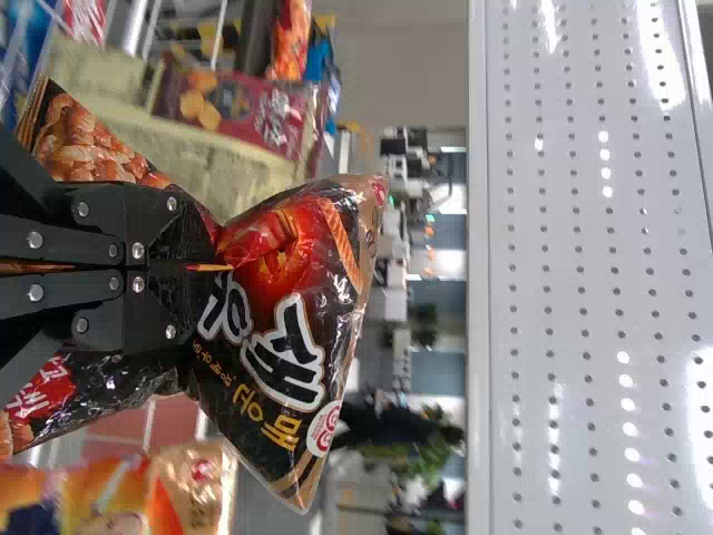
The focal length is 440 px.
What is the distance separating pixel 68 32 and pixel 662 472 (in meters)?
0.577

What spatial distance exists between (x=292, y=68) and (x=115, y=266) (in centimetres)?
136.5

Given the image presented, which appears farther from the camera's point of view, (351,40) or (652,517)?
(351,40)

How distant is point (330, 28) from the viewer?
6.001 ft

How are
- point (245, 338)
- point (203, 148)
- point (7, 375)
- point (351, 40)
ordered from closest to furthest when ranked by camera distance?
point (7, 375)
point (245, 338)
point (203, 148)
point (351, 40)

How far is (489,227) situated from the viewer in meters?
0.341

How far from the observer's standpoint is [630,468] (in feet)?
0.929

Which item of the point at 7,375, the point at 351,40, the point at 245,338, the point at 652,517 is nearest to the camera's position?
the point at 7,375

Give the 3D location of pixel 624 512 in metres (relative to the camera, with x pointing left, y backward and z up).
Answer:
(-0.167, -0.277, -0.158)

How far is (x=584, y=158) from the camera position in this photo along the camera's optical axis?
348mm

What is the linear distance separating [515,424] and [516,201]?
0.547 feet

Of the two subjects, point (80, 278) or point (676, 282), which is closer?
point (80, 278)

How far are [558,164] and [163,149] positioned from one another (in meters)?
0.308

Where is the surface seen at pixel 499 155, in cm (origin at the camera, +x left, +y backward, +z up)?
(-11.2, -35.7, 8.9)

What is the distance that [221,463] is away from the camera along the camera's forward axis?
31.6 centimetres

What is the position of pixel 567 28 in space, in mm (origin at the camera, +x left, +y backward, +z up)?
(-180, -380, 208)

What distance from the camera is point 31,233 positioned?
0.314ft

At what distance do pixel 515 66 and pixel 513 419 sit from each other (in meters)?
0.291

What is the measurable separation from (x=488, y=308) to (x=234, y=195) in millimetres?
214

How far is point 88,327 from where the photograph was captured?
0.112m

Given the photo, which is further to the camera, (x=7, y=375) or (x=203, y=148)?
(x=203, y=148)

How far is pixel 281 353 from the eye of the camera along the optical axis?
15.8cm

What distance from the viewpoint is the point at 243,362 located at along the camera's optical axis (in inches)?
6.34
